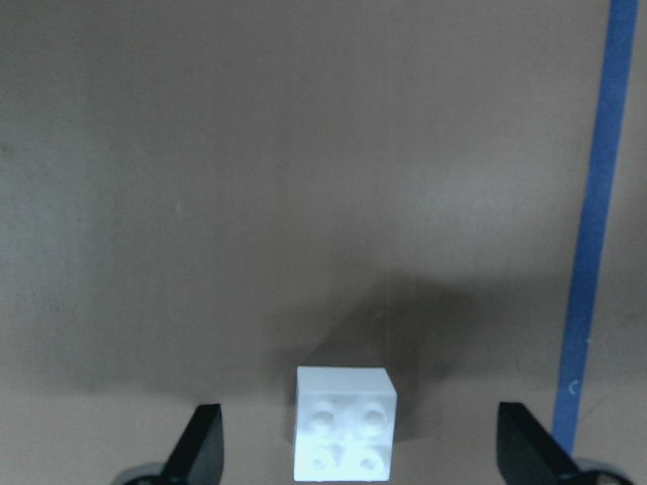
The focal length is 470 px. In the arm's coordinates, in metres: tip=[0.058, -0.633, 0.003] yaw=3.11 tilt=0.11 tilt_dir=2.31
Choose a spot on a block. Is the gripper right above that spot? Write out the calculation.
Block: at (345, 403)
Going straight down, the gripper lands at: (362, 411)
Error right in the picture ≈ -0.007 m
Error up in the picture ≈ 0.010 m
Picture right, in the arm's axes = (cos(yaw), sin(yaw)) = (cos(3.11), sin(3.11)) = (-1.000, 0.032)
Picture up, in the arm's axes = (-sin(yaw), cos(yaw)) = (-0.032, -1.000)
Move = error right × picture right + error up × picture up = -0.007 × (-1.000, 0.032) + 0.010 × (-0.032, -1.000) = (0.007, -0.010) m
New position = tip + move = (0.058, -0.633) + (0.007, -0.010) = (0.065, -0.643) m
Length of the move = √(0.007² + (-0.010)²) = 0.012 m
Lined up (within 0.02 m)? 0.012 < 0.02, so yes
